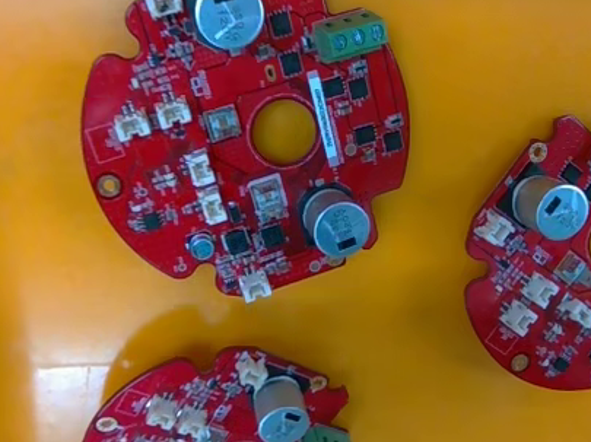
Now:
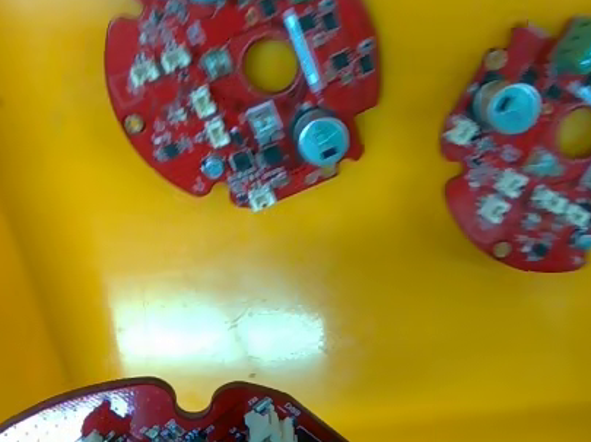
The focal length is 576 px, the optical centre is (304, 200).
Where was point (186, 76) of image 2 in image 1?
[181, 135]
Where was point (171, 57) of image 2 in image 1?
[169, 111]
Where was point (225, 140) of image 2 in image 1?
[221, 216]
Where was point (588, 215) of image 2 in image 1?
out of view
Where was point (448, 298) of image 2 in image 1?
[445, 407]
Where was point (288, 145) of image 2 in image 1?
[292, 226]
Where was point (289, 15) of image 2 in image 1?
[313, 76]
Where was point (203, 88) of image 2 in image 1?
[202, 151]
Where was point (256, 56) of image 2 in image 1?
[266, 119]
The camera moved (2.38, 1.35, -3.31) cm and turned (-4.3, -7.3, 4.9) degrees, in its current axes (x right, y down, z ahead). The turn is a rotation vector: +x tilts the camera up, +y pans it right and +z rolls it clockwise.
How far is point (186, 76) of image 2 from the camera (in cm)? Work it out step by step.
In image 1: (181, 135)
Lens distortion: small
Without the rotation = (181, 135) rotated by (4.3, 7.3, -4.9) degrees = (248, 100)
Disparity in x = 248 − 186 = 62 px
Pixels from centre = 248 − 304 = -56 px
Depth = (focal length × move right − pixels from centre × move ahead) / disparity = (576 × 2.38 − (-56) × (-3.31)) / 62 = (1370.88 − 185.36) / 62 = 1185.52 / 62 = 19.1 cm
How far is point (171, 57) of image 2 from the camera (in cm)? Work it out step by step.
In image 1: (169, 111)
Lens distortion: small
Without the rotation = (169, 111) rotated by (4.3, 7.3, -4.9) degrees = (234, 77)
Disparity in x = 234 − 171 = 63 px
Pixels from centre = 234 − 304 = -70 px
Depth = (focal length × move right − pixels from centre × move ahead) / disparity = (576 × 2.38 − (-70) × (-3.31)) / 63 = (1370.88 − 231.7) / 63 = 1139.18 / 63 = 18.1 cm
